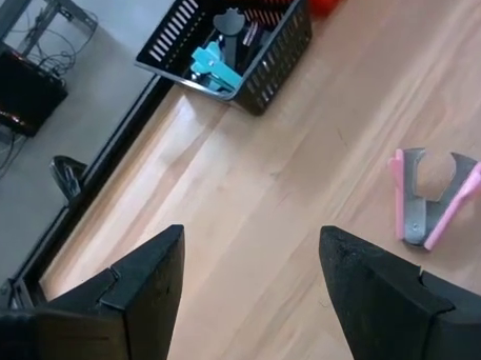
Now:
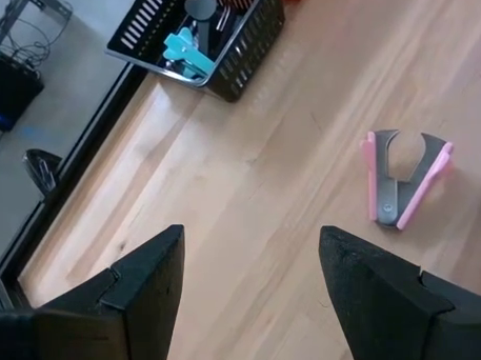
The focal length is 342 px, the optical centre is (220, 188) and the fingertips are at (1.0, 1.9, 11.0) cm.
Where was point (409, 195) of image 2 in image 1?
[439, 215]
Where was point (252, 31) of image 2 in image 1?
[279, 46]
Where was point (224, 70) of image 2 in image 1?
[251, 84]
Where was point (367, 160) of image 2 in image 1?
[395, 178]
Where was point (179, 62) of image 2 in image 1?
[205, 75]
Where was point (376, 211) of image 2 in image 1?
[403, 229]
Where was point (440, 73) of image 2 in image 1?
[471, 94]
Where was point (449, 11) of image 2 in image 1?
[479, 34]
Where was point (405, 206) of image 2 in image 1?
[434, 226]
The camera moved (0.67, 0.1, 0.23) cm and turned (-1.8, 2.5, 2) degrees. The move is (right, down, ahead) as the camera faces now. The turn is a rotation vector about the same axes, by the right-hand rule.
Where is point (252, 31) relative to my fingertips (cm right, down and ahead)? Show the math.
In image 1: (279, 46)
Lens distortion: small
Corrected for the turn = (279, 46) rotated by (1.8, -2.5, -2) degrees = (259, 32)
Disparity in x = 259 - 252 = 7 px, too small to triangulate
Estimated depth ≈ 26.2 cm
Right of the camera ≈ 2.4 cm
Down from the camera ≈ -12.2 cm
Offset = (right, down, depth) - fingertips = (2.4, -12.2, 26.2) - (1.0, 1.9, 11.0) = (1.4, -14.1, 15.2) cm
Between the fingers? no
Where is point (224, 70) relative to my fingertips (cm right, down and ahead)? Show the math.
In image 1: (251, 84)
Lens distortion: small
Corrected for the turn = (251, 84) rotated by (1.8, -2.5, -2) degrees = (232, 72)
Disparity in x = 232 - 224 = 8 px, too small to triangulate
Estimated depth ≈ 25.9 cm
Right of the camera = (x - centre x) × depth / focal length = (224 - 220) × 25.9 / 342 = 0.3 cm
Down from the camera = (y - centre y) × depth / focal length = (70 - 188) × 25.9 / 342 = -8.9 cm
Offset = (right, down, depth) - fingertips = (0.3, -8.9, 25.9) - (1.0, 1.9, 11.0) = (-0.7, -10.8, 14.9) cm
Between the fingers? no
